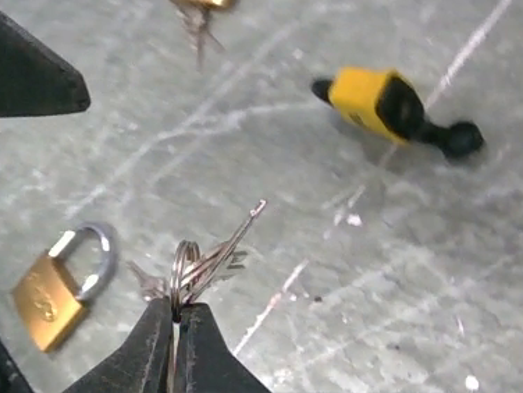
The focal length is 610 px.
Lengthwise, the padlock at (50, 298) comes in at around one hundred six millimetres.
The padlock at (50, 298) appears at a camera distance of four hundred seventy-one millimetres.
